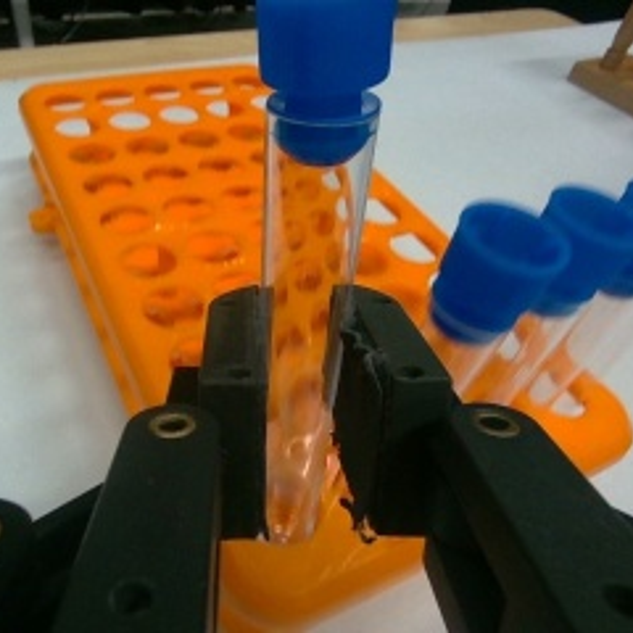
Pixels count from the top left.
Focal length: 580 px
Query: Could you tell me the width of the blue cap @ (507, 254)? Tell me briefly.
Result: 0.6 inches, roughly.
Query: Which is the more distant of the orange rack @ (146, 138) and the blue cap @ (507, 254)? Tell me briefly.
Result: The orange rack is farther.
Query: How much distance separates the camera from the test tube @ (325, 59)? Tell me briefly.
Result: Looks like 2.3 inches.
